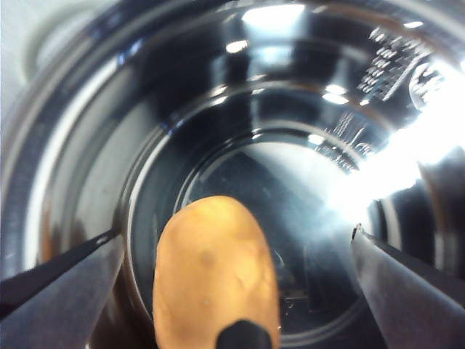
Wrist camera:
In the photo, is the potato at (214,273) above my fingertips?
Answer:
No.
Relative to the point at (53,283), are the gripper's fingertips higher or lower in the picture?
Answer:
Higher.
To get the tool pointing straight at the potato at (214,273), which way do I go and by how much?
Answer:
1.0 centimetres to the left and 1.6 centimetres down.
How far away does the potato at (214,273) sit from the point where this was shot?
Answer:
Approx. 13.8 centimetres.
